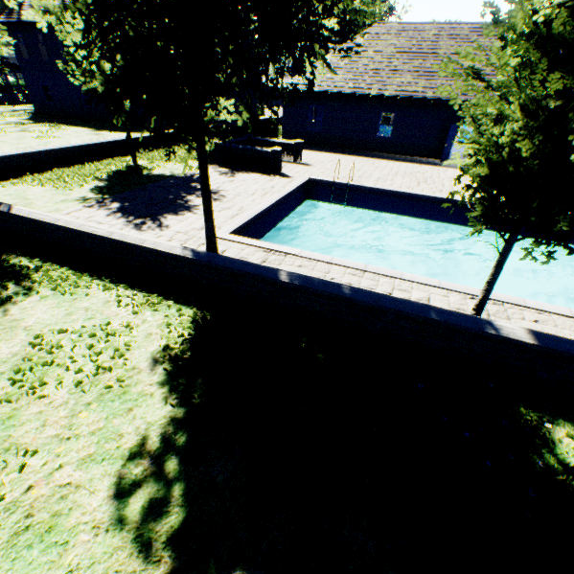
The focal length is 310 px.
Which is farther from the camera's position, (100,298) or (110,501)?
(100,298)

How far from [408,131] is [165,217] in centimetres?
1817

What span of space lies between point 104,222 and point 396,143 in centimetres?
1939

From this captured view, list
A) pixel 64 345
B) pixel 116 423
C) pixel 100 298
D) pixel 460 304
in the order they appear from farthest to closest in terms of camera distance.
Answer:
pixel 460 304
pixel 100 298
pixel 64 345
pixel 116 423

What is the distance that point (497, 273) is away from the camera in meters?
4.98

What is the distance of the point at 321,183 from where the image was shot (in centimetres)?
1440

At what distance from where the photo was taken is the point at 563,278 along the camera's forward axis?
433 inches

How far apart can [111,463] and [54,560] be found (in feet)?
2.72

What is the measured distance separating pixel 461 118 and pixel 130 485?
23838 millimetres

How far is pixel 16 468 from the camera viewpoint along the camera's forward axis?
331cm

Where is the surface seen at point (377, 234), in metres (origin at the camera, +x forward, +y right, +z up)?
(14.60, 4.34, 2.55)

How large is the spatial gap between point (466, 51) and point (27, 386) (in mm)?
7182

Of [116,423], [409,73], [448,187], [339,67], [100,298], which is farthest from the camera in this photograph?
[339,67]

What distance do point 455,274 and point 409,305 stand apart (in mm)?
8162

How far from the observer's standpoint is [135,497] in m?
3.12

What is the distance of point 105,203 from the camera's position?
1023cm

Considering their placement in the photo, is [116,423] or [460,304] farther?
[460,304]

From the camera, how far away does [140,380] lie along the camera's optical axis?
14.2 ft

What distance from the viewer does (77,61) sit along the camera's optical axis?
12.1 metres

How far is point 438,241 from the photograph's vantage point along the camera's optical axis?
13.7 metres

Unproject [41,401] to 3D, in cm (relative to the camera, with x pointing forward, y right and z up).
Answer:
(400, -315, -146)

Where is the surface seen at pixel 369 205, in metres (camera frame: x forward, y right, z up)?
(14.07, 3.82, 3.78)

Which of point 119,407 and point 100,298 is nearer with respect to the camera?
point 119,407
